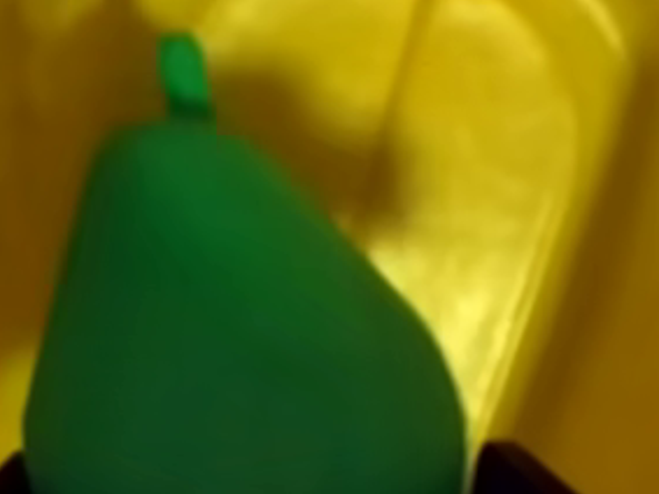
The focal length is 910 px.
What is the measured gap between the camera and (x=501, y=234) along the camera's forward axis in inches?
8.40

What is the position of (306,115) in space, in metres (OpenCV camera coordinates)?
(-0.005, -0.029, 0.200)

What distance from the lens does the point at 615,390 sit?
0.202m

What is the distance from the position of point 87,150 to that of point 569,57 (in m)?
0.113

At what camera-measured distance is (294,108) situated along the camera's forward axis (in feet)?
0.655

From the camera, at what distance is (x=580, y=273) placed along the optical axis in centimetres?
21.3

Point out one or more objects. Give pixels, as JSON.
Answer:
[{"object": "pear", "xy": [241, 420]}]

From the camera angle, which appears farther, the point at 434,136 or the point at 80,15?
the point at 434,136

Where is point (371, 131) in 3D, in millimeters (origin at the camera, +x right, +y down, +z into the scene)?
(10, -26, 204)

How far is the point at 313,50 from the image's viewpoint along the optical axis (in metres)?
0.198

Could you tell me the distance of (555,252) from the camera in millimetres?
215

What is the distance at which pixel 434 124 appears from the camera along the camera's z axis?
206 mm

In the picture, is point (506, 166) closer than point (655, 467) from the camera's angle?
No

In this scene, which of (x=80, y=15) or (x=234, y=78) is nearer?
(x=80, y=15)

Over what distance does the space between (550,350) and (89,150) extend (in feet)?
0.388

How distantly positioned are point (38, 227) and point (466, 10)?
0.107 metres

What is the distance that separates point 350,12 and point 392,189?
0.136 ft

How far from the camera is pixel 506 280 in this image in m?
0.216
